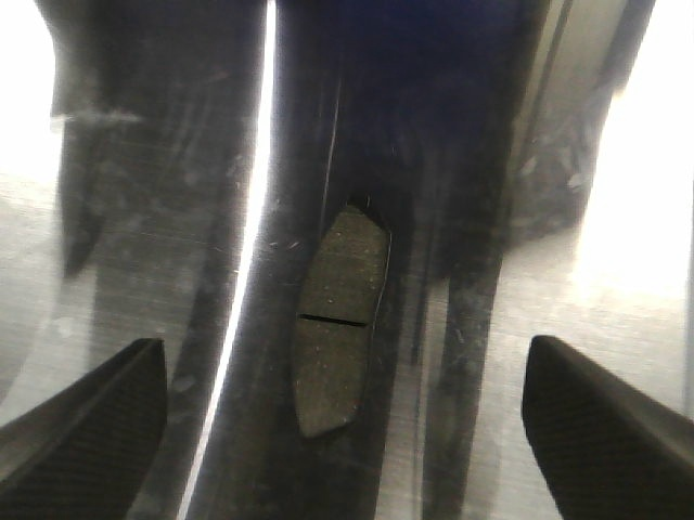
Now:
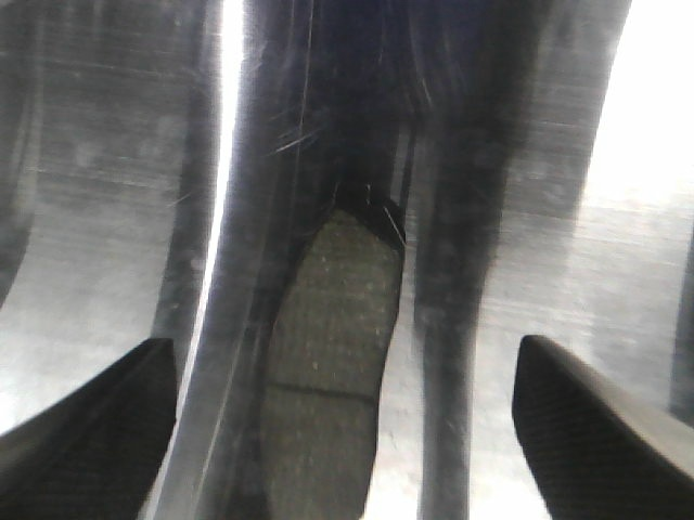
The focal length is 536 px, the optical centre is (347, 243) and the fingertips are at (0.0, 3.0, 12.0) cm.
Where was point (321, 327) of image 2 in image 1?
[335, 276]
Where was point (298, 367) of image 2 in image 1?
[319, 302]
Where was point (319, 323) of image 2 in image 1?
[334, 273]
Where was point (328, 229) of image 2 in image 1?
[342, 215]
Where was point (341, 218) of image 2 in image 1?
[350, 209]
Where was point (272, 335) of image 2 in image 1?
[303, 284]
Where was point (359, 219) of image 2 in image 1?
[362, 210]
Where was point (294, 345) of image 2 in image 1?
[317, 287]
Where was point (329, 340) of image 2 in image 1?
[340, 284]
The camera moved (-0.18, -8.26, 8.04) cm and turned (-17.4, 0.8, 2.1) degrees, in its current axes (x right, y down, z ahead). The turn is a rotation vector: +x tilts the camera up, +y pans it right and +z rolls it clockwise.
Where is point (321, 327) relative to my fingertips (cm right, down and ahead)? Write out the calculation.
Match in image 1: (335, 276)
Lens distortion: small
Corrected for the turn = (335, 276) rotated by (17.4, -0.8, -2.1) degrees = (325, 111)
Disparity in y = 111 - 327 = -216 px
Pixels from centre = 111 - 243 = -132 px
Depth = (focal length · move down - pixels from centre · move ahead) / disparity = (536 · (-8.26) - (-132) · 8.04) / (-216) = (-4427.36 - (-1061.28)) / (-216) = -3366.08 / (-216) = 15.6 cm
Right of the camera = (x - centre x) · depth / focal length = (321 - 347) · 15.6 / 536 = -0.8 cm
Down from the camera = (y - centre y) · depth / focal length = (327 - 243) · 15.6 / 536 = 2.4 cm
From the fingertips = (right, down, depth) - fingertips = (-0.8, 2.4, 15.6) - (0.0, 3.0, 12.0) = (-0.8, -0.6, 3.6) cm
Between the fingers? no
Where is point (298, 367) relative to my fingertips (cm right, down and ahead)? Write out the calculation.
Match in image 1: (319, 302)
Lens distortion: small
Corrected for the turn = (319, 302) rotated by (17.4, -0.8, -2.1) degrees = (310, 139)
Disparity in y = 139 - 367 = -228 px
Pixels from centre = 139 - 243 = -104 px
Depth = (focal length · move down - pixels from centre · move ahead) / disparity = (536 · (-8.26) - (-104) · 8.04) / (-228) = (-4427.36 - (-836.16)) / (-228) = -3591.2 / (-228) = 15.8 cm
Right of the camera = (x - centre x) · depth / focal length = (298 - 347) · 15.8 / 536 = -1.4 cm
Down from the camera = (y - centre y) · depth / focal length = (367 - 243) · 15.8 / 536 = 3.7 cm
From the fingertips = (right, down, depth) - fingertips = (-1.4, 3.7, 15.8) - (0.0, 3.0, 12.0) = (-1.4, 0.7, 3.8) cm
Between the fingers? no
